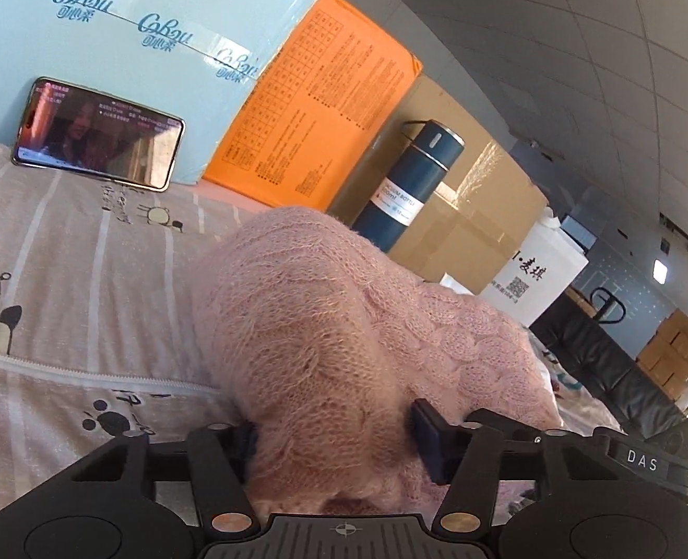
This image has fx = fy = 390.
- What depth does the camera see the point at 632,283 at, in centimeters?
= 444.5
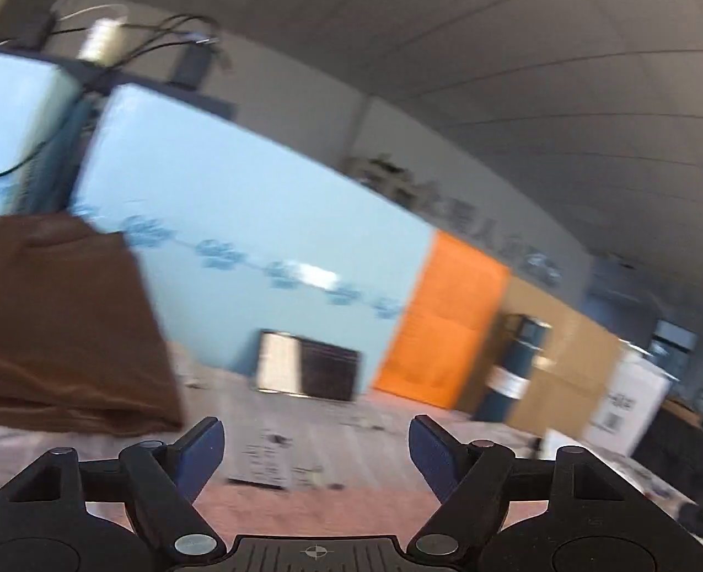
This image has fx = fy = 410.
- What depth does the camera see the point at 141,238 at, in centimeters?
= 39.1
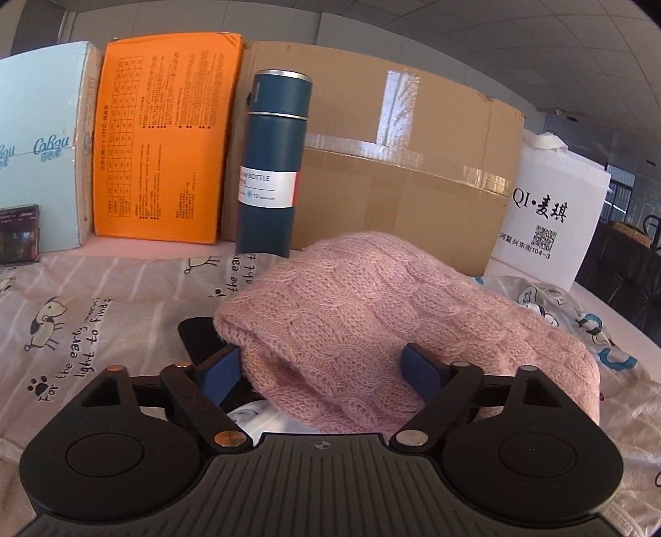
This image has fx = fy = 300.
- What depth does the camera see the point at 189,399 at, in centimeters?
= 7.1
